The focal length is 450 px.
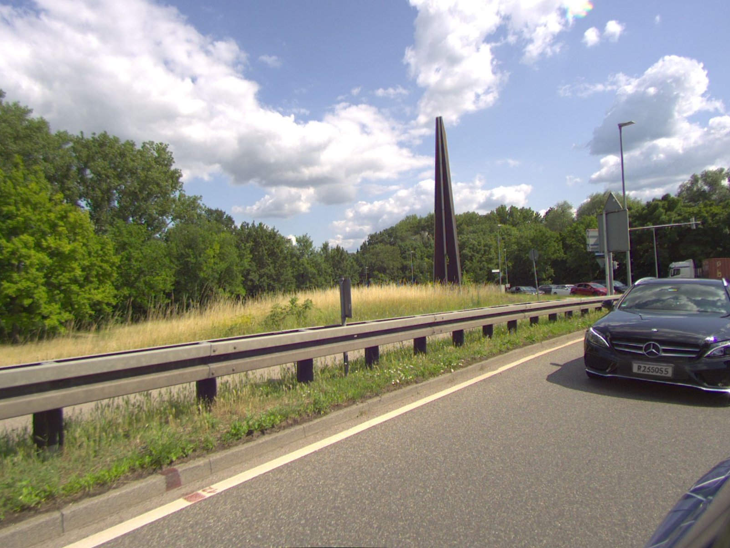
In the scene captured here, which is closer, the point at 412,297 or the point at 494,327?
the point at 494,327

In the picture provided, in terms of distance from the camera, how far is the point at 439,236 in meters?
30.9

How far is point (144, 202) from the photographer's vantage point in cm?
7276

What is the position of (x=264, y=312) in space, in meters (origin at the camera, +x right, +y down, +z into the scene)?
(-3.04, 1.09, 13.45)

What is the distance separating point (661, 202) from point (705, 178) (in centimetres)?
1988

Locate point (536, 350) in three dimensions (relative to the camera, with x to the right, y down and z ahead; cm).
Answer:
(331, 143, 905)

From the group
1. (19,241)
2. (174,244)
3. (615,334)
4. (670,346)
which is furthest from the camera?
(174,244)

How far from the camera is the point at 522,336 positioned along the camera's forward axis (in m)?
9.62

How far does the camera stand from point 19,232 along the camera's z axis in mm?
36570

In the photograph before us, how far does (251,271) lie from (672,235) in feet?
192

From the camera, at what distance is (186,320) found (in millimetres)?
11987

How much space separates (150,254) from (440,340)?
47380 millimetres

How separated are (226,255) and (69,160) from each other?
25.6 metres

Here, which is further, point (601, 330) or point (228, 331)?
point (228, 331)

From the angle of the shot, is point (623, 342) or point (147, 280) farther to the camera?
point (147, 280)

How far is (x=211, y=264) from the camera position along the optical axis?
57.7m

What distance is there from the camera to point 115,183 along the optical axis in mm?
64719

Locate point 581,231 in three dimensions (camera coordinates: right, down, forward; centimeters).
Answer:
(3134, -600, 6810)

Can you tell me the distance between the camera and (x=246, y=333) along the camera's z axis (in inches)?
463

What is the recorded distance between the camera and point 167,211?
69.9m

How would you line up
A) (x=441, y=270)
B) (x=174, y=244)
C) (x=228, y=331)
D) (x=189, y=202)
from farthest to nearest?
(x=189, y=202)
(x=174, y=244)
(x=441, y=270)
(x=228, y=331)

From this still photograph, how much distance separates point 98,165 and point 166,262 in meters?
23.4

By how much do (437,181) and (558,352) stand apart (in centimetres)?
2306
